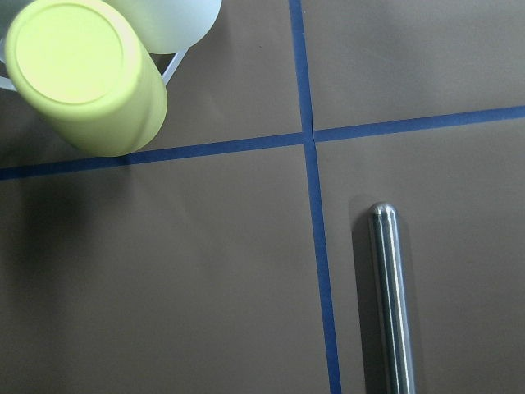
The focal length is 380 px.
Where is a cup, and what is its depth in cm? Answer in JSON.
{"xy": [79, 63], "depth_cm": 16.6}
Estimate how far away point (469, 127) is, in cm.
31.1
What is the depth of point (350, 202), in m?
0.32
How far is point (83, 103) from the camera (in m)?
0.17
